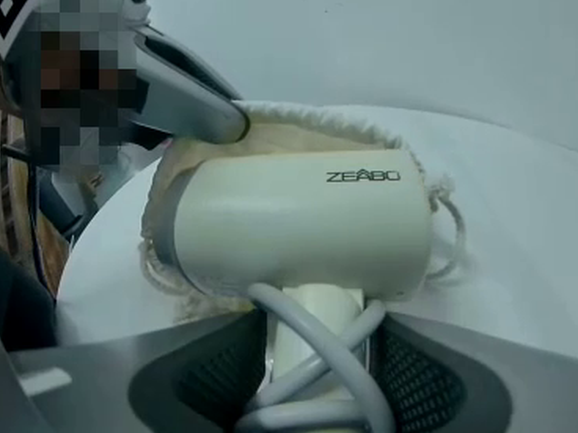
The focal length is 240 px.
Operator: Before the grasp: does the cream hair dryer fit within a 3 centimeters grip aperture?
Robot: nope
